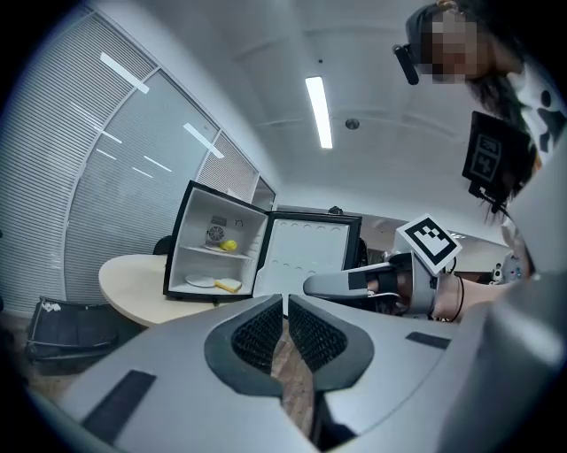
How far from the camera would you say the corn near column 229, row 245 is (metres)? 0.60 meters.
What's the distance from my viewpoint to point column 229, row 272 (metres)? 0.74 meters.
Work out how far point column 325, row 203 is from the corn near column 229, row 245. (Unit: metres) 2.64 meters.
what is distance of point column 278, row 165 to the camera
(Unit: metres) 3.17 meters.
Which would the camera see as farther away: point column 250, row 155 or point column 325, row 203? Point column 325, row 203.
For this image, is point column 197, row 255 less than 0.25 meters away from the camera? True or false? False.
